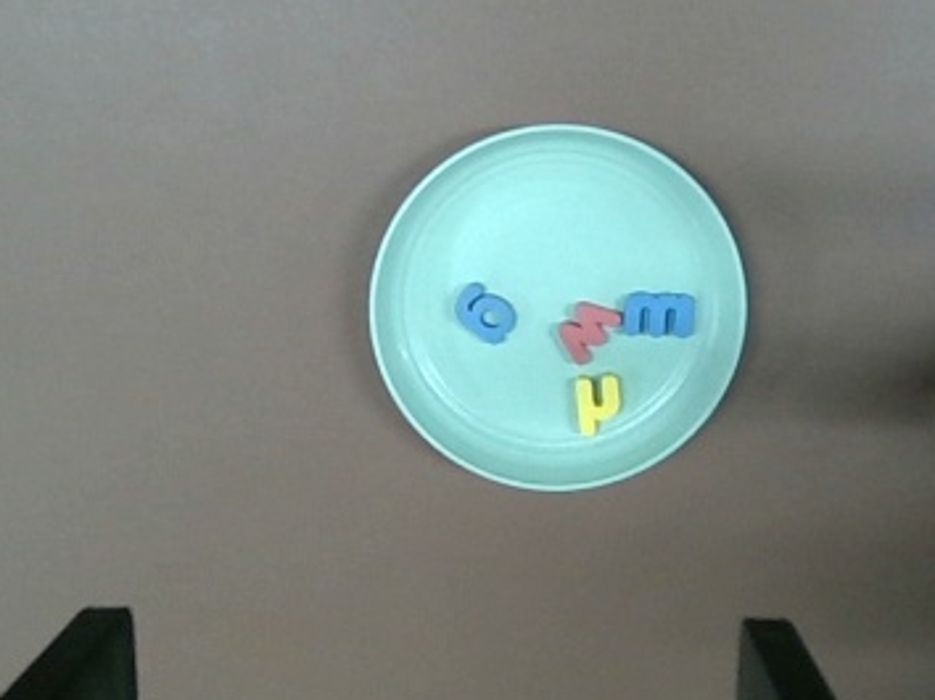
Laterally, the blue plate near column 540, row 223 lies away from the gripper tips by 2.9 centimetres right.
Along where the gripper points, the separation between its tips and the blue plate near column 540, row 223 is 39.8 centimetres.
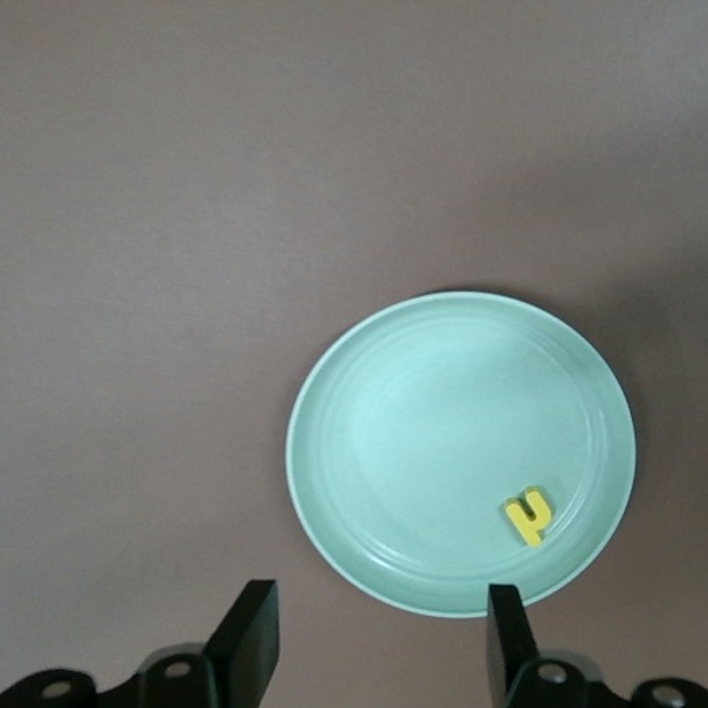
Laterally, the blue plate near column 454, row 404 lies away from the gripper tips by 3.0 centimetres right.
Along where the gripper points, the separation between its tips and the blue plate near column 454, row 404 is 21.3 centimetres.
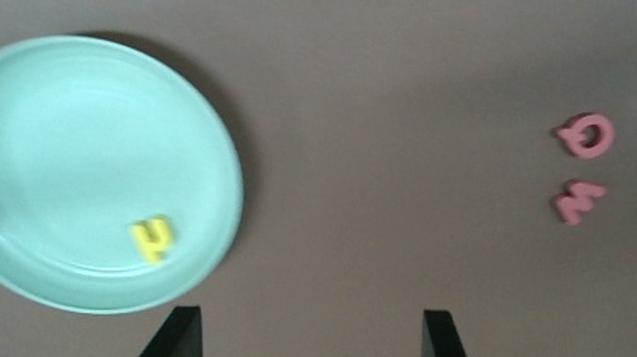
Laterally, the blue plate near column 85, row 176 lies away from the gripper tips by 17.3 centimetres left.
Along where the gripper points, the separation between its tips and the blue plate near column 85, row 176 is 24.6 centimetres.
